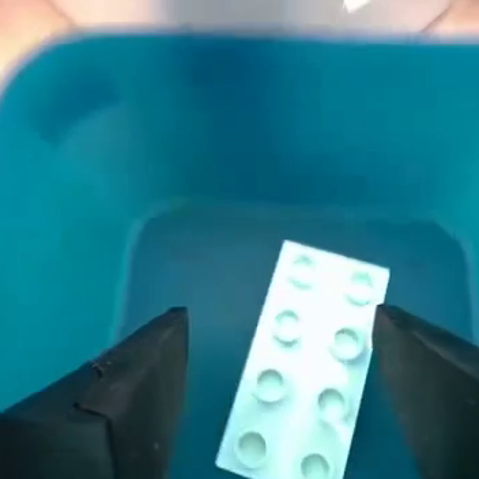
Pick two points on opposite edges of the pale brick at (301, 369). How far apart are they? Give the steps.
True size: about 3.1 cm
Edges: (248, 354), (363, 387)
Apparent size = sqrt((363 - 248)^2 + (387 - 354)^2) = 120 px
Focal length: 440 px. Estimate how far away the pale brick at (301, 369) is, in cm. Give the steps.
Distance from the camera = focal length * true size / apparent size = 440 * 3.1 / 120 = 11.4 cm
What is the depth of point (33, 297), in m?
0.098
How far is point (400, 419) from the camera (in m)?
0.091
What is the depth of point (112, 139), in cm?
11.6
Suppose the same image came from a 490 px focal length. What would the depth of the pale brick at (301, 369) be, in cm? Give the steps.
Distance from the camera = focal length * true size / apparent size = 490 * 3.1 / 120 = 12.7 cm
